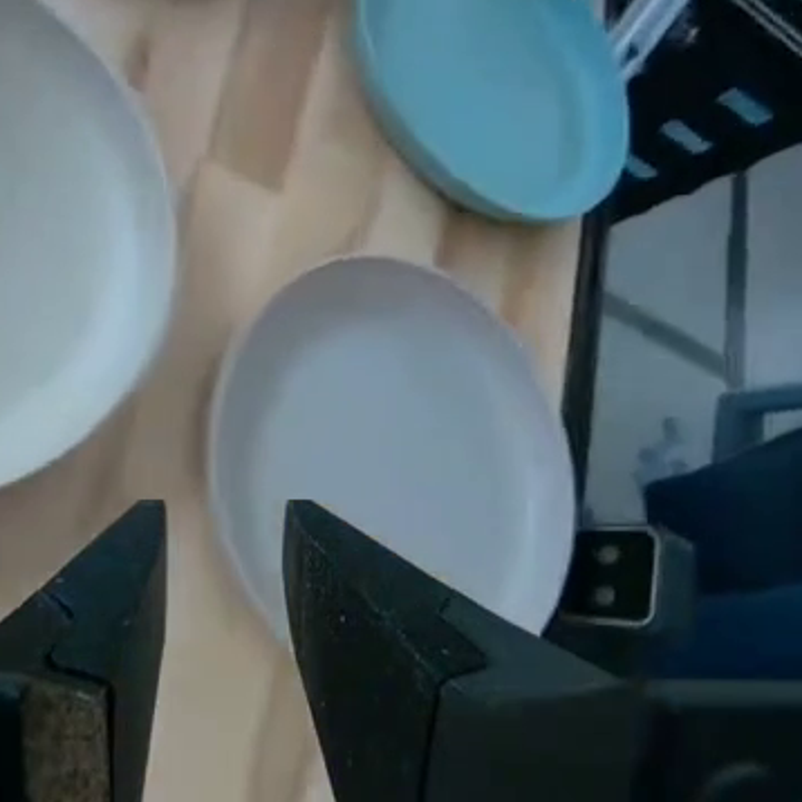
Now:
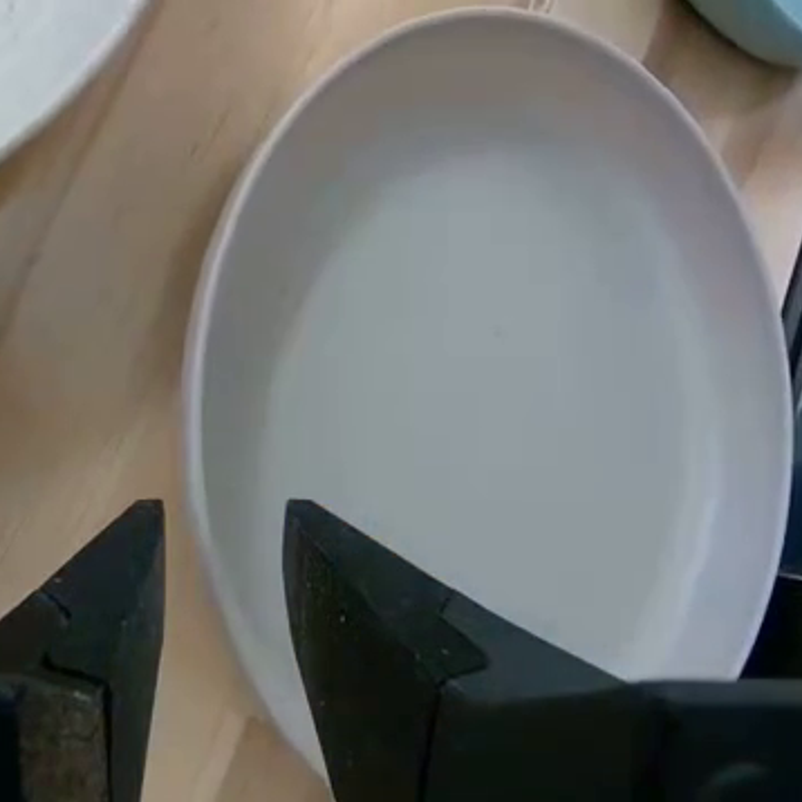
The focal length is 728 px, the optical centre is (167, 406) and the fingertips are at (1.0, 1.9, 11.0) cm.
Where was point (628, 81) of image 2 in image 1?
[433, 282]
